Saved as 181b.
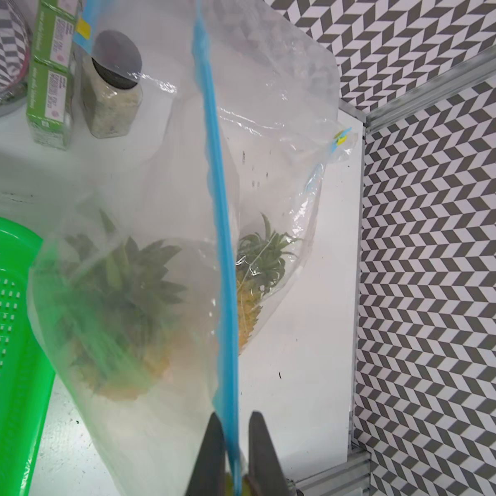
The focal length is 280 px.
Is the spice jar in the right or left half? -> left
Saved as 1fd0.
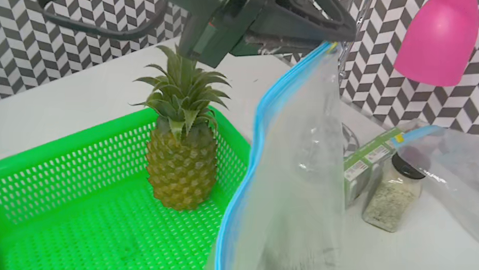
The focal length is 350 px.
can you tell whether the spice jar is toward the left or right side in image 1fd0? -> right
